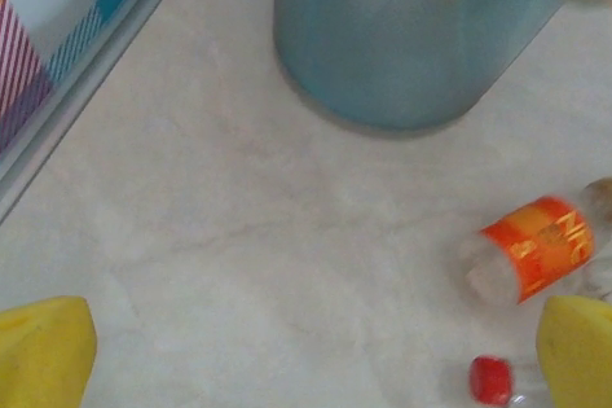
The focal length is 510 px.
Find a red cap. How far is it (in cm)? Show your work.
Location: (491, 380)
Endpoints: (469, 382), (513, 382)
Size in pixels = 513 − 469 = 44 px
True size ≈ 2.7 cm
Depth = focal length × true size ÷ size in pixels = 510 × 2.7 ÷ 44 = 31.3 cm
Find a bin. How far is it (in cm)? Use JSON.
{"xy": [397, 13], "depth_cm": 30.2}
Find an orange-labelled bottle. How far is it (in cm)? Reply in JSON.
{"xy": [546, 238], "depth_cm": 35.4}
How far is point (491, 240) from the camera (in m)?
0.351
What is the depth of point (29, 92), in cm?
45.8
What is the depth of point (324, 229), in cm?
40.3
